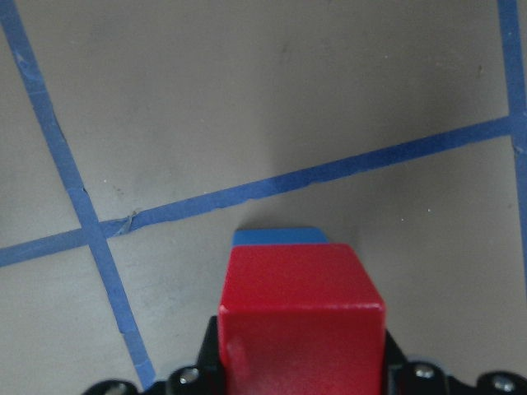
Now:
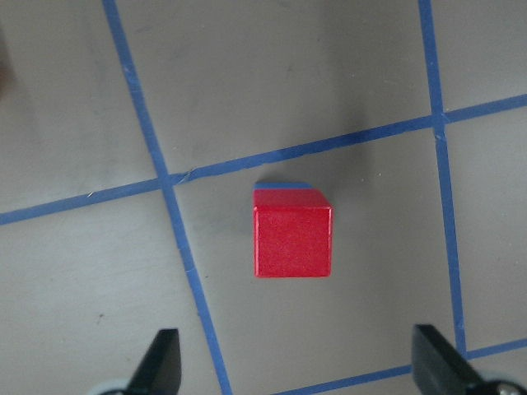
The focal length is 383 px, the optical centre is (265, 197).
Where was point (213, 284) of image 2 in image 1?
hidden
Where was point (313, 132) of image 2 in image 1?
[324, 149]
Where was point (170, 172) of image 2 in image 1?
[100, 218]
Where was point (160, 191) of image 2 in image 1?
[86, 248]
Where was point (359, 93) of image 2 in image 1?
[396, 84]
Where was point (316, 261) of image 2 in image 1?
out of view
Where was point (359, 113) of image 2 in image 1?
[396, 117]
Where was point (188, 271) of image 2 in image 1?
[138, 366]
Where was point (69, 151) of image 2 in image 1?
out of view
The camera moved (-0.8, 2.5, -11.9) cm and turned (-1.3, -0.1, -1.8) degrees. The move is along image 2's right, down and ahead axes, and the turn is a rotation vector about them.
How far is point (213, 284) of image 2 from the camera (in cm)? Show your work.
In image 1: hidden, so can't triangulate
Estimated depth ~ 35.4 cm
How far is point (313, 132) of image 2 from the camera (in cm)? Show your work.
In image 1: (324, 149)
Lens distortion: small
Without the rotation = (324, 149) rotated by (1.3, 0.1, 1.8) degrees = (326, 142)
Shift in x = 326 - 313 = 13 px
Pixels from centre = 326 - 265 = 61 px
Depth = (focal length * move right - pixels from centre * move ahead) / shift = (383 * (-0.8) - 61 * (-11.9)) / 13 = (-306.4 - (-725.9)) / 13 = 419.5 / 13 = 32.3 cm
